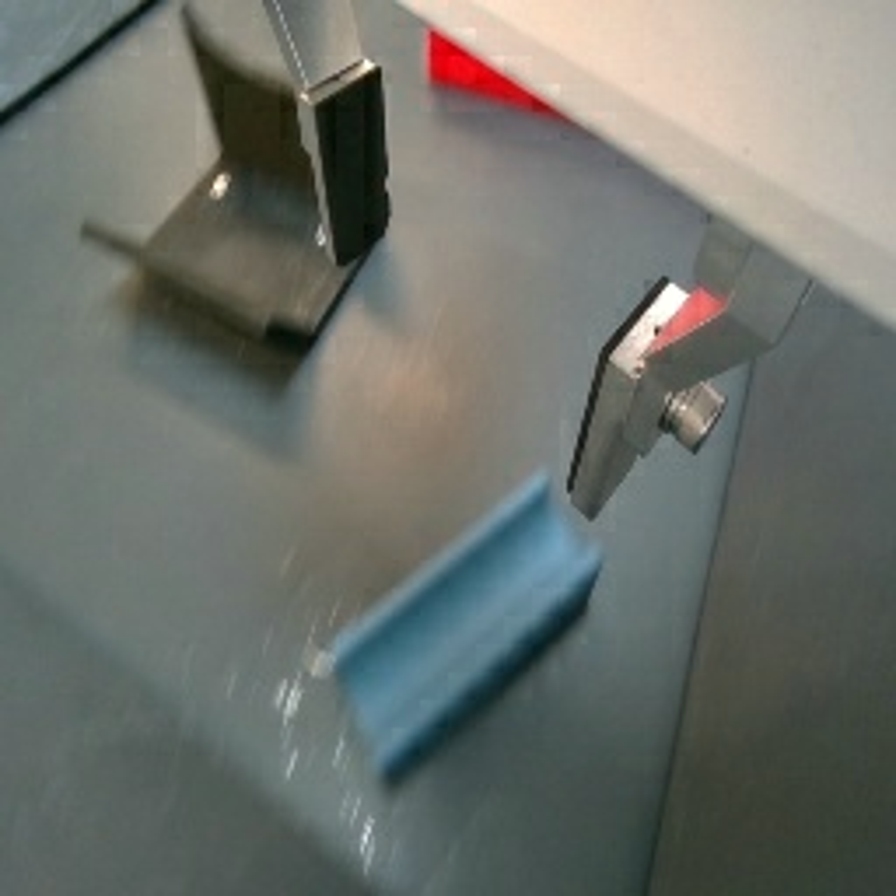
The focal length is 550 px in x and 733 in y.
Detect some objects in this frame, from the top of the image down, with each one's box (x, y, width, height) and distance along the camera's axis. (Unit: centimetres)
dark metal bracket: [84, 7, 304, 333]; 31.1 cm
red object: [427, 32, 129, 84]; 37.9 cm
blue plastic block: [332, 476, 270, 301]; 21.0 cm

